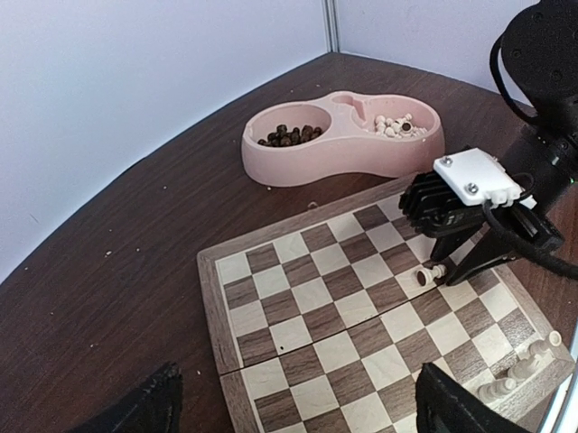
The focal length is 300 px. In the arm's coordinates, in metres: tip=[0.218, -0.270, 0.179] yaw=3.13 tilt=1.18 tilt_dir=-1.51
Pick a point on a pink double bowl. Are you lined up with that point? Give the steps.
Pink double bowl: pixel (348, 148)
Where the gripper would land if it went straight down: (329, 422)
Offset right in the picture ~ 0.041 m
Offset up in the picture ~ 0.314 m
Picture right, in the arm's axes = (cos(yaw), sin(yaw)) = (cos(3.13), sin(3.13)) = (-1.000, 0.012)
Picture up, in the arm's axes = (-sin(yaw), cos(yaw)) = (-0.012, -1.000)
Move = offset right * picture right + offset up * picture up = 0.041 * (-1.000, 0.012) + 0.314 * (-0.012, -1.000) = (-0.045, -0.314) m
Goal = tip + move = (0.218, -0.270) + (-0.045, -0.314) = (0.173, -0.584) m
Length of the move = sqrt((-0.045)**2 + (-0.314)**2) = 0.317 m
Lined up (within 0.02 m)? 0.317 >= 0.02, so no
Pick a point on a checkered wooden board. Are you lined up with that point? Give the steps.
Checkered wooden board: pixel (326, 327)
Where the gripper would land if it went straight down: (329, 422)
Offset right in the picture ~ 0.000 m
Offset up in the picture ~ 0.082 m
Picture right, in the arm's axes = (cos(yaw), sin(yaw)) = (cos(3.13), sin(3.13)) = (-1.000, 0.012)
Picture up, in the arm's axes = (-sin(yaw), cos(yaw)) = (-0.012, -1.000)
Move = offset right * picture right + offset up * picture up = 0.000 * (-1.000, 0.012) + 0.082 * (-0.012, -1.000) = (-0.001, -0.082) m
Goal = tip + move = (0.218, -0.270) + (-0.001, -0.082) = (0.217, -0.352) m
Length of the move = sqrt((-0.001)**2 + (-0.082)**2) = 0.082 m
Lined up (within 0.02 m)? 0.082 >= 0.02, so no
